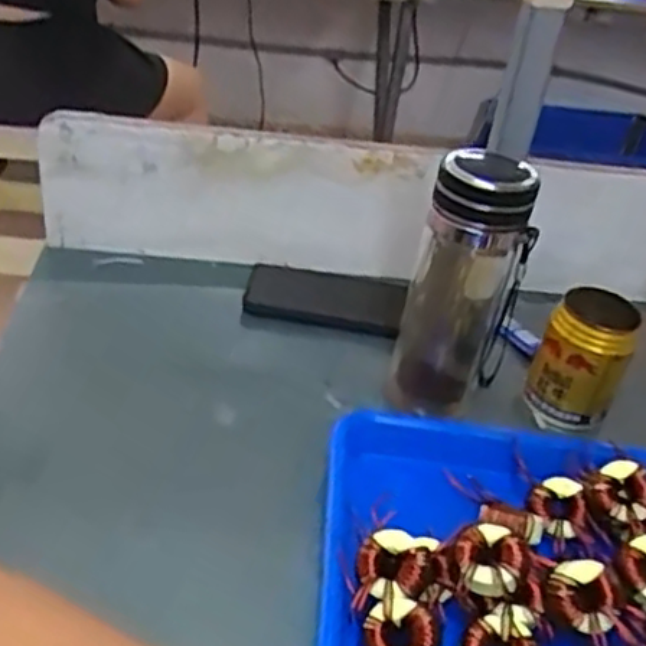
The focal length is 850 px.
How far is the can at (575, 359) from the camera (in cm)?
64.4
